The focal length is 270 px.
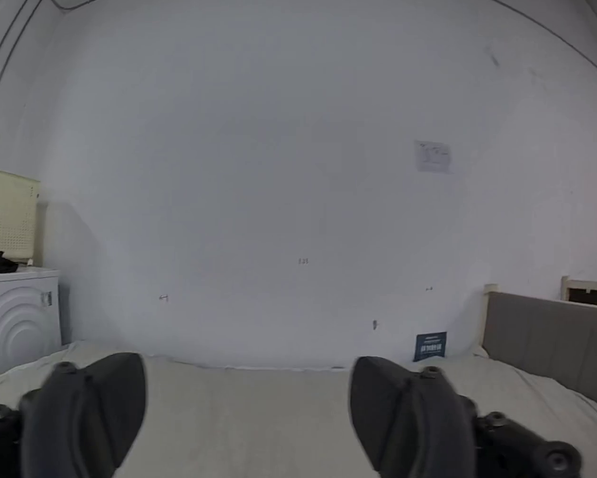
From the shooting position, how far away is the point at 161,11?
1.210 m

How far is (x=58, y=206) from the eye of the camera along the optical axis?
1.128 metres

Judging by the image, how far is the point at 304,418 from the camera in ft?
2.230

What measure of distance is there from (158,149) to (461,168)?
1.562 meters

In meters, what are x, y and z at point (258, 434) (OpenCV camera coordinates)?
(-0.081, 0.507, 0.579)

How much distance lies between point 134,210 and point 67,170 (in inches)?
23.83

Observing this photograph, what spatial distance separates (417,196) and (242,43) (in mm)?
1220

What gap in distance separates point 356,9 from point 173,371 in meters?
2.173

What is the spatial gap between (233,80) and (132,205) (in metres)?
0.821

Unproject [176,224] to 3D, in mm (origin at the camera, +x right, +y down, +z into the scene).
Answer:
(-559, -67, 1158)

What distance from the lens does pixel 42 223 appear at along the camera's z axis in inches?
43.83

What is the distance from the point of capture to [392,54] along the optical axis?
4.144ft

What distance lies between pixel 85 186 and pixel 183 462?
1.418 meters

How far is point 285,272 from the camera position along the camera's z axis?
1.170 metres

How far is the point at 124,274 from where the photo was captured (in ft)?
3.709

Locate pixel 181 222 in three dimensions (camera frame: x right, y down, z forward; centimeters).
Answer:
(-53.5, -7.8, 115.9)

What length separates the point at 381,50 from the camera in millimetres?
1260

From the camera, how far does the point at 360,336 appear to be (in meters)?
1.167
